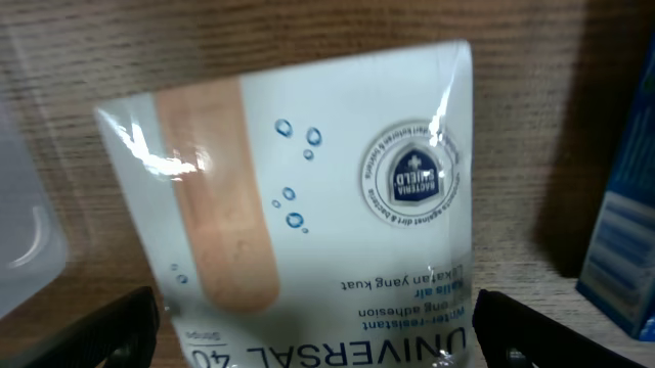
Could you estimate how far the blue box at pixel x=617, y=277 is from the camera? 9.7cm.
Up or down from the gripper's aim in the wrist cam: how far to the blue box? 0.6cm up.
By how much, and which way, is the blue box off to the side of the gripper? 8.6cm right.
